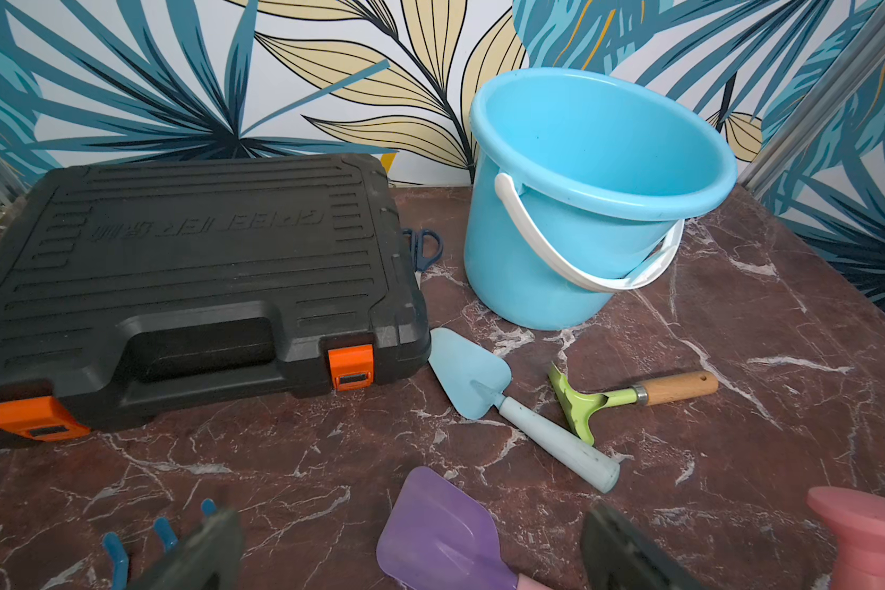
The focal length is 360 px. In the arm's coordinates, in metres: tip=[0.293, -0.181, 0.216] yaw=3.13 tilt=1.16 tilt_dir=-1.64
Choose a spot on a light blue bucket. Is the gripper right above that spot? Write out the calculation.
Light blue bucket: pixel (601, 162)
Where the gripper would land: (373, 588)
Offset right in the picture ≈ 0.224 m
Offset up in the picture ≈ 0.355 m
Picture right, in the arm's axes = (cos(yaw), sin(yaw)) = (cos(3.13), sin(3.13)) = (-1.000, 0.012)
Picture up, in the arm's axes = (-sin(yaw), cos(yaw)) = (-0.012, -1.000)
Move = offset right · picture right + offset up · picture up = 0.224 · (-1.000, 0.012) + 0.355 · (-0.012, -1.000) = (-0.228, -0.352) m
New position = tip + move = (0.293, -0.181) + (-0.228, -0.352) = (0.065, -0.533) m
Length of the move = √((-0.228)² + (-0.352)²) = 0.419 m
Lined up (within 0.02 m)? 0.419 ≥ 0.02, so no
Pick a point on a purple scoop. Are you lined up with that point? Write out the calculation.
Purple scoop: pixel (438, 547)
Where the gripper would land: (373, 588)
Offset right in the picture ≈ 0.047 m
Offset up in the picture ≈ 0.023 m
Picture right, in the arm's axes = (cos(yaw), sin(yaw)) = (cos(3.13), sin(3.13)) = (-1.000, 0.012)
Picture up, in the arm's axes = (-sin(yaw), cos(yaw)) = (-0.012, -1.000)
Move = offset right · picture right + offset up · picture up = 0.047 · (-1.000, 0.012) + 0.023 · (-0.012, -1.000) = (-0.047, -0.022) m
New position = tip + move = (0.293, -0.181) + (-0.047, -0.022) = (0.246, -0.203) m
Length of the move = √((-0.047)² + (-0.022)²) = 0.052 m
Lined up (within 0.02 m)? 0.052 ≥ 0.02, so no
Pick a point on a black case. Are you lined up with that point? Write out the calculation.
Black case: pixel (173, 286)
Where the gripper would land: (373, 588)
Offset right in the picture ≈ -0.182 m
Offset up in the picture ≈ 0.187 m
Picture right, in the arm's axes = (cos(yaw), sin(yaw)) = (cos(3.13), sin(3.13)) = (-1.000, 0.012)
Picture up, in the arm's axes = (-sin(yaw), cos(yaw)) = (-0.012, -1.000)
Move = offset right · picture right + offset up · picture up = -0.182 · (-1.000, 0.012) + 0.187 · (-0.012, -1.000) = (0.180, -0.189) m
New position = tip + move = (0.293, -0.181) + (0.180, -0.189) = (0.473, -0.370) m
Length of the move = √(0.180² + (-0.189)²) = 0.261 m
Lined up (within 0.02 m)? 0.261 ≥ 0.02, so no
